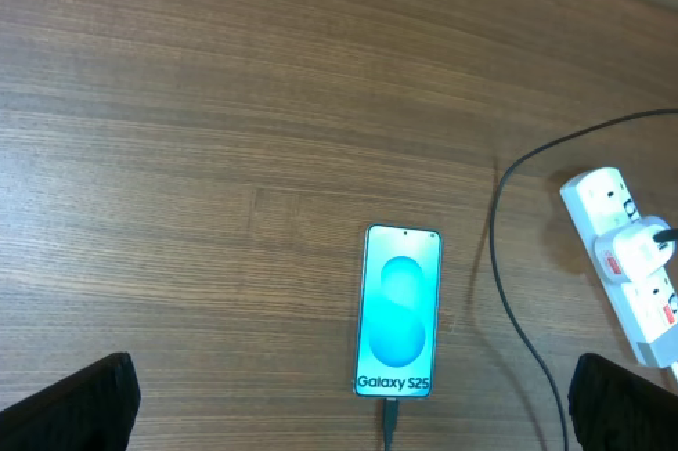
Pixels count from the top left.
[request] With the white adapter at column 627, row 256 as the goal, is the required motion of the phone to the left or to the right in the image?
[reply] Right
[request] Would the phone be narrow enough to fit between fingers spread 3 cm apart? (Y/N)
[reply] N
